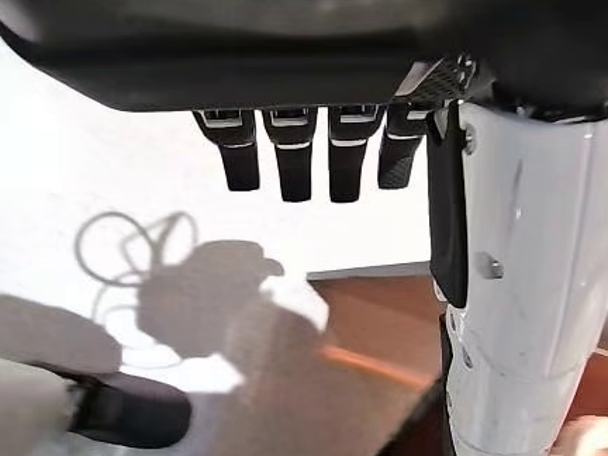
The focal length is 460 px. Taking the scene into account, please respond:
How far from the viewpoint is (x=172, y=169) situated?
54.2 centimetres

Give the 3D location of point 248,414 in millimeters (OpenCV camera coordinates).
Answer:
(-60, 202, 494)

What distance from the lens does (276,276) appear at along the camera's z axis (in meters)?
0.545

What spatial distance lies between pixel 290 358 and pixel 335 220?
182mm

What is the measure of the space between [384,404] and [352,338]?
8.7cm

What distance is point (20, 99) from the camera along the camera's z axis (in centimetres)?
51.2

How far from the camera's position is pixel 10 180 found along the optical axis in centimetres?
48.7

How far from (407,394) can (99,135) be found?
0.477m

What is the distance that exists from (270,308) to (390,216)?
20.9 cm

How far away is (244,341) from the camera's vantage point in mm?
513

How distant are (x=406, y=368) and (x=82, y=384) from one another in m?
0.362

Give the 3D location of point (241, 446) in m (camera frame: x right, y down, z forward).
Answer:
(-0.066, 0.232, 0.483)

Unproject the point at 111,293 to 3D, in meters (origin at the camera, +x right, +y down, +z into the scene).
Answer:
(-0.202, 0.069, 0.485)

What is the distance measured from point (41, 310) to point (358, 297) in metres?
0.347

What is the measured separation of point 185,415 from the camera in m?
0.455

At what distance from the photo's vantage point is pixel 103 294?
18.97 inches

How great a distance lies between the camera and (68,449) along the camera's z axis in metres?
0.434

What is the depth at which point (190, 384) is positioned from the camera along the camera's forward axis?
48.4cm
